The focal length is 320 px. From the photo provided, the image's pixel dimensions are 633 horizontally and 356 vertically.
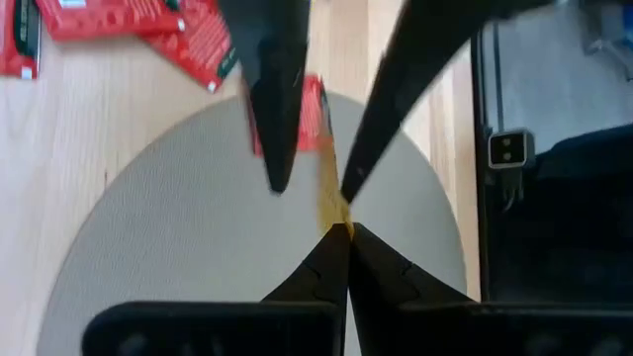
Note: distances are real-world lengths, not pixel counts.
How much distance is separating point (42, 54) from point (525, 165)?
45.5cm

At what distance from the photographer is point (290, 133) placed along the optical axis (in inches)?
4.16

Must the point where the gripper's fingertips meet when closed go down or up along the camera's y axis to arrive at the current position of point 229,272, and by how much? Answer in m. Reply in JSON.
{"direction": "down", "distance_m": 0.046}

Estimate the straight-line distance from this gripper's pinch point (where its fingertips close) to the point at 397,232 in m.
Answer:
0.225

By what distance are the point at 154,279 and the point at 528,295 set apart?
16.54 inches

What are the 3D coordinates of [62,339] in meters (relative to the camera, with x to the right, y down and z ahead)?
(-0.141, 0.087, 0.174)

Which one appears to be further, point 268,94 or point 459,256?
point 459,256

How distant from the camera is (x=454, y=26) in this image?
3.01 inches

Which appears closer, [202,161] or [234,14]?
[234,14]

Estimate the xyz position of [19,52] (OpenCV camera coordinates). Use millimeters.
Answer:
(-165, -71, 174)

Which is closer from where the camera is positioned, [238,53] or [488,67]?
[238,53]

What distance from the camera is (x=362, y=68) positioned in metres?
0.320

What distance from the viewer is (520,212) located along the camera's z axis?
395 mm

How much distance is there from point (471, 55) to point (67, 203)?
1.532 ft

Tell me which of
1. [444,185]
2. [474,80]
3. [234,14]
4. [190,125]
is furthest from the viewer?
[474,80]

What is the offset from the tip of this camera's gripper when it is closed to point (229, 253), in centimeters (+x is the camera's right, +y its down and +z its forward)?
(-7.4, 3.3, 11.9)

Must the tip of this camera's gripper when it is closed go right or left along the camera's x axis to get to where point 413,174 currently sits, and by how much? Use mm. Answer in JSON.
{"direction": "right", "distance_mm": 91}

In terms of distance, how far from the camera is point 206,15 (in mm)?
230

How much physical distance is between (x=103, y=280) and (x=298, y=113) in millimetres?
164

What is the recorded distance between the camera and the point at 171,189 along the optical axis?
0.212 metres

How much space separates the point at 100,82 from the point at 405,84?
0.197m

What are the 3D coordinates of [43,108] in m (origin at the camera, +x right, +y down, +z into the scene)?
(-0.157, -0.042, 0.180)

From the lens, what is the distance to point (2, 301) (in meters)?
0.163

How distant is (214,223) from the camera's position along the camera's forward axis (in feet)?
0.736

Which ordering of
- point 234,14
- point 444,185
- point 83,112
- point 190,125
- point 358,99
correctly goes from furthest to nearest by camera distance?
point 444,185 > point 358,99 > point 190,125 > point 83,112 > point 234,14

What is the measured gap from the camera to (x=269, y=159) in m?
0.104

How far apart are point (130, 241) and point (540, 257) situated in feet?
1.447
